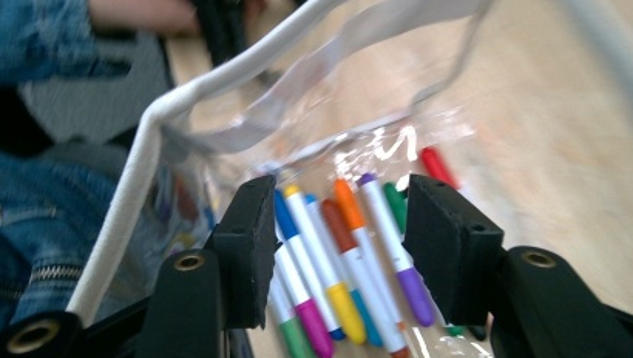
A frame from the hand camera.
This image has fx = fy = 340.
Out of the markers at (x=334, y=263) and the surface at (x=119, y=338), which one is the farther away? the markers at (x=334, y=263)
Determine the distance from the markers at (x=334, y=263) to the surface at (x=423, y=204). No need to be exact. 20 centimeters
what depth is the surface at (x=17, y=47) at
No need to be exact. 29 centimeters
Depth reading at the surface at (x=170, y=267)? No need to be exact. 7 centimeters
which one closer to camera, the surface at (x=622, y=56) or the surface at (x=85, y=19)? the surface at (x=85, y=19)
